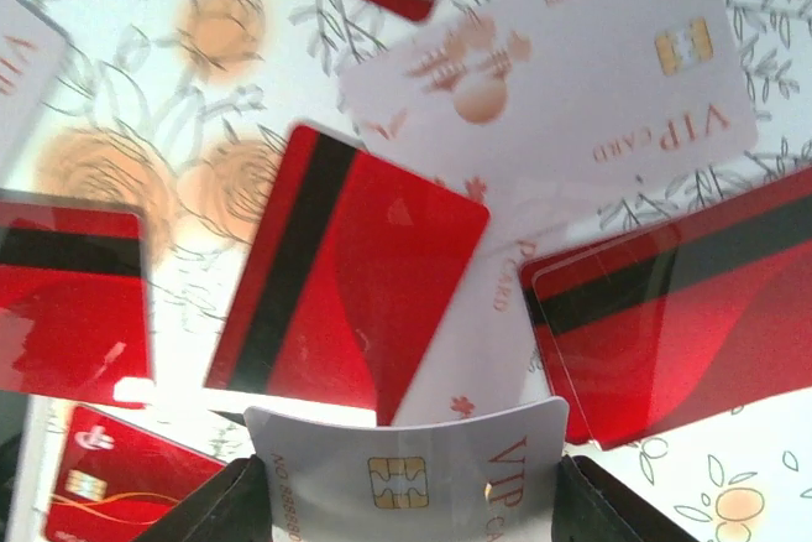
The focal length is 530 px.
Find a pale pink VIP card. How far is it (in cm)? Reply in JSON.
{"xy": [555, 100], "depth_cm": 12.4}
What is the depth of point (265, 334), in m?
0.146
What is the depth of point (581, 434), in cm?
14.5
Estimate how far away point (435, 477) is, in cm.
8.7
